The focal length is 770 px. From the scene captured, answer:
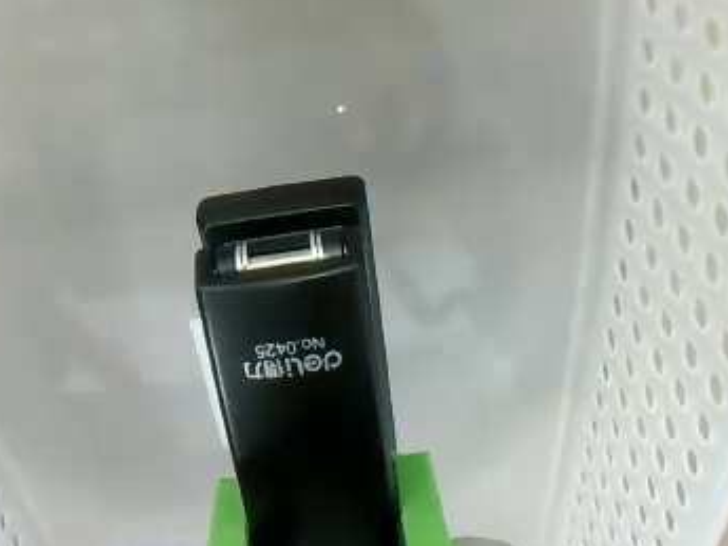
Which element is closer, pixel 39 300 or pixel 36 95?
pixel 36 95

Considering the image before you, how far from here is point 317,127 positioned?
0.176 metres

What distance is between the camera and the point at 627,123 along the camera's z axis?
177 mm

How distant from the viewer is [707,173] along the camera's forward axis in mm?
149

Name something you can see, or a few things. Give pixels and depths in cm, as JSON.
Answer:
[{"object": "stapler", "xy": [304, 424], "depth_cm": 12.3}]

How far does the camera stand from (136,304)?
19.5cm

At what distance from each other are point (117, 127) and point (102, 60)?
17 mm

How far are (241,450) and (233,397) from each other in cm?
1.0

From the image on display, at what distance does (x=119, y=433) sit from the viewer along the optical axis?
0.723 ft

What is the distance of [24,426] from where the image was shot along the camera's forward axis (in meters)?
0.215

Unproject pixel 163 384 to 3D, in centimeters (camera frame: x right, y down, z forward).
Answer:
(-5.7, 3.2, 21.2)

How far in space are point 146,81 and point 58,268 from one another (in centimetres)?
5.7

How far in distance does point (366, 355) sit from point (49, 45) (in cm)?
10.0

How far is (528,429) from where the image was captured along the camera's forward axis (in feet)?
0.797

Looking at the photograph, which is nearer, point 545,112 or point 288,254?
point 288,254

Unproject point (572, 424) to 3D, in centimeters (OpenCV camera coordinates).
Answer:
(6.9, 4.9, 24.1)

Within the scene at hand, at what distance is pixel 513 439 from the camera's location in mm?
244

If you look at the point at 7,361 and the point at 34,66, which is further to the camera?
the point at 7,361
